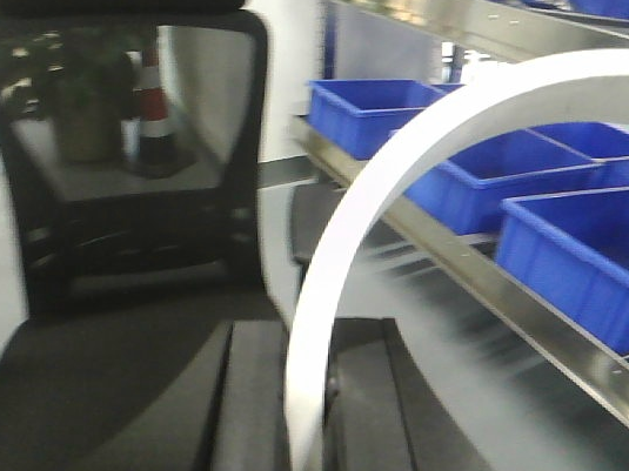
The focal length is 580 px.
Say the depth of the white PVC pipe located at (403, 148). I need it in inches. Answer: about 4.6 in
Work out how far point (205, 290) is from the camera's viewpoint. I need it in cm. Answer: about 109.3 cm
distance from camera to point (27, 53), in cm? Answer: about 85.2 cm
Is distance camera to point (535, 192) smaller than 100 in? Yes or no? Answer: yes
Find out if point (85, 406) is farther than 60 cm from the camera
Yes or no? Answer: yes
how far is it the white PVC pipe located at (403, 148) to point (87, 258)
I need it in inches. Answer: about 39.0 in
